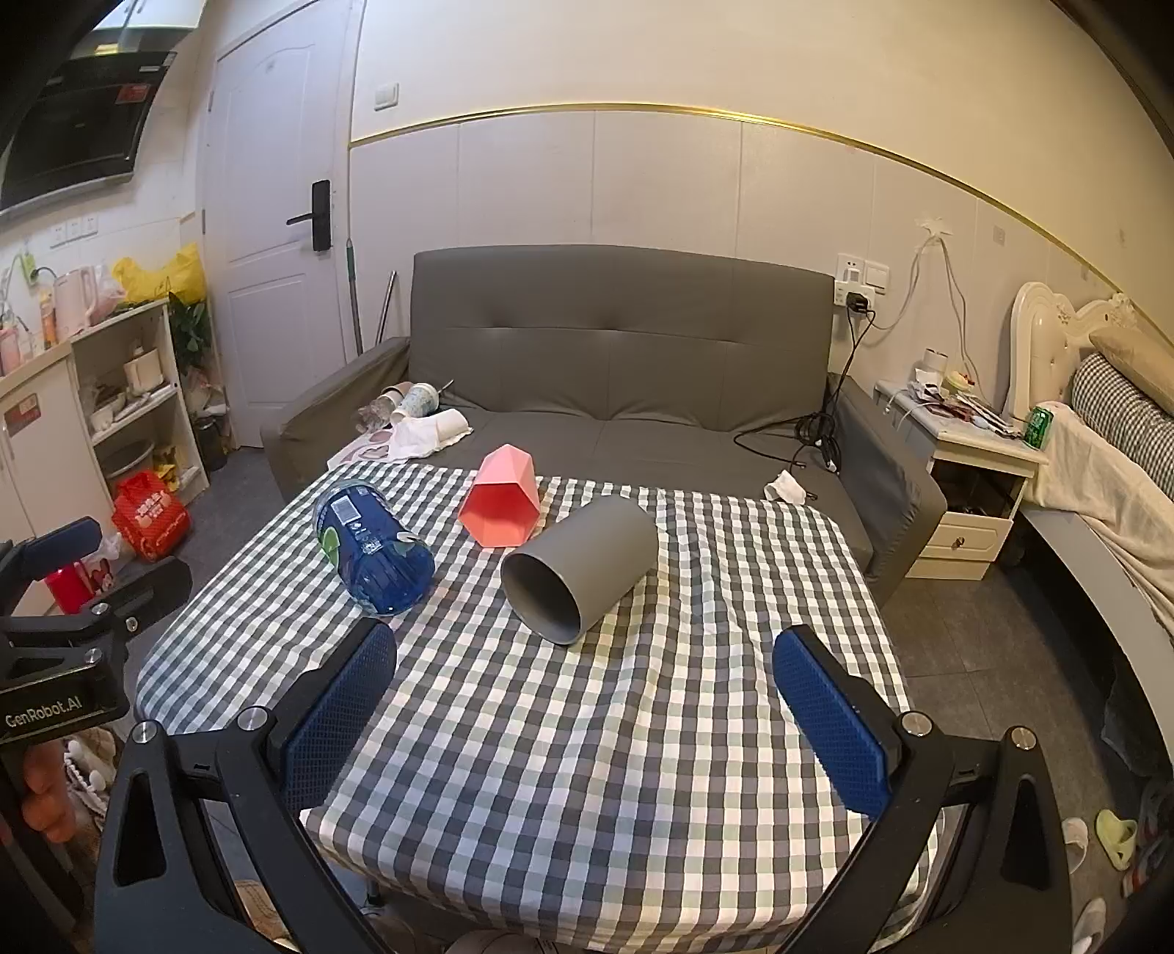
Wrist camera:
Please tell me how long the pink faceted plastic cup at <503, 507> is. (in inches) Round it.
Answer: 4
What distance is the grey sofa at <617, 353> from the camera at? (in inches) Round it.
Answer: 44
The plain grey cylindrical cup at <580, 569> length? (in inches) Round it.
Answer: 5
